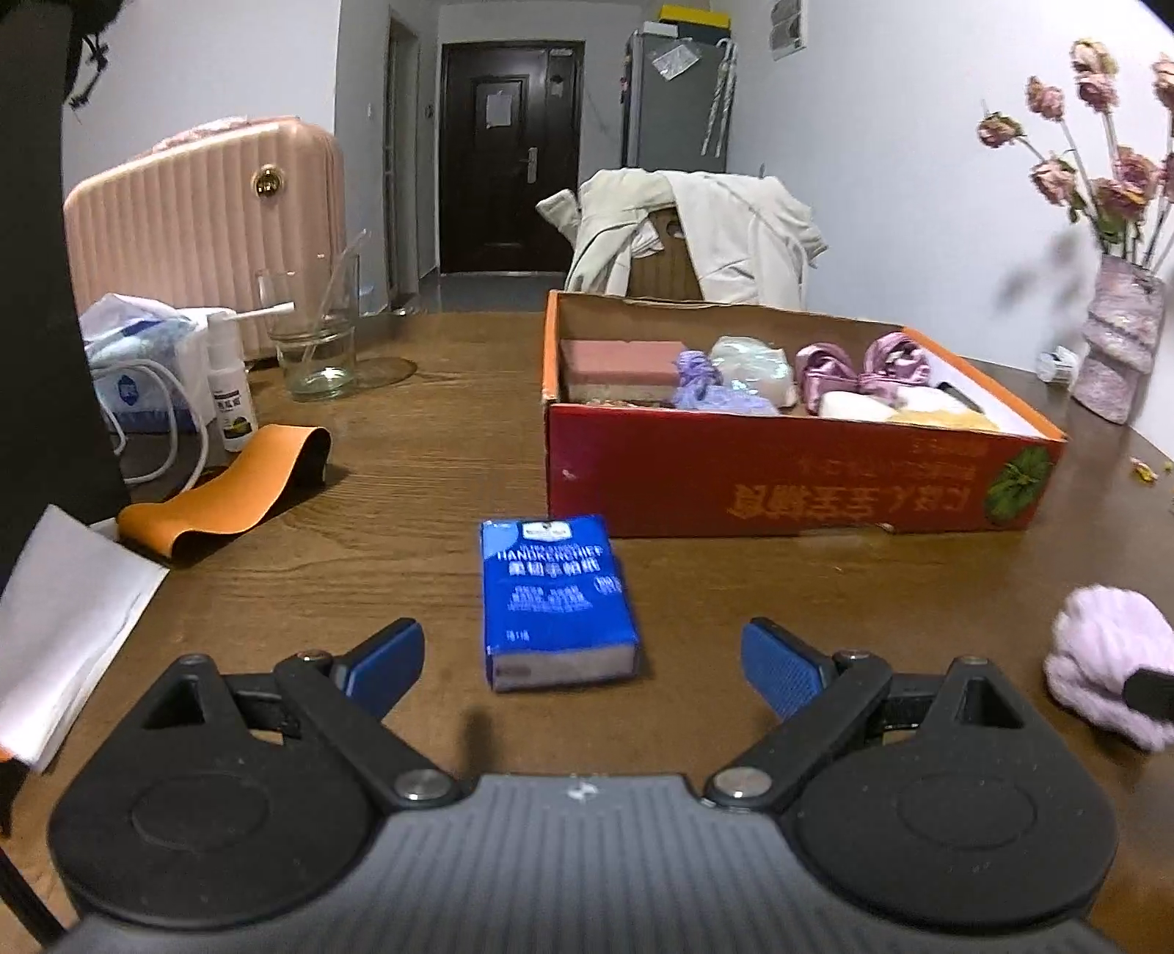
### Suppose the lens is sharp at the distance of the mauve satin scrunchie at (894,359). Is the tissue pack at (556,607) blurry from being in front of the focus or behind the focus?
In front of the focus

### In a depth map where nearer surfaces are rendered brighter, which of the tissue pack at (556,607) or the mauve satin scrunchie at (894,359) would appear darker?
The mauve satin scrunchie

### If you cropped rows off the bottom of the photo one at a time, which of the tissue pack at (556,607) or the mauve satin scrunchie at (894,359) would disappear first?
The tissue pack

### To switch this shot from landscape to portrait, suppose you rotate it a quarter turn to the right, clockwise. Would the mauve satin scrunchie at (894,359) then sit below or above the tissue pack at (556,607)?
Below

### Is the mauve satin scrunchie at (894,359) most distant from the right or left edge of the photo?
Left

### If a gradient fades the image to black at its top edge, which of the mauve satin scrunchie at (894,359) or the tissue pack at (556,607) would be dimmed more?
The mauve satin scrunchie

